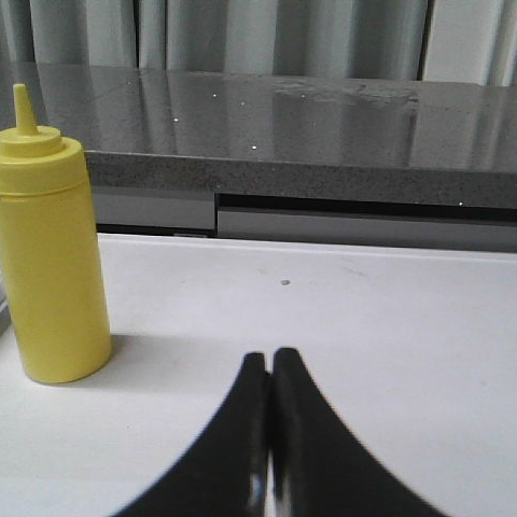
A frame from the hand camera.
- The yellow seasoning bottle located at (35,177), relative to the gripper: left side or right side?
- Left.
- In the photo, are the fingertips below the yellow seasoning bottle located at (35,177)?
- Yes.
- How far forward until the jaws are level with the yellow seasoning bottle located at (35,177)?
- 202 mm.
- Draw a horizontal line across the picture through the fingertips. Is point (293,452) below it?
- Yes.
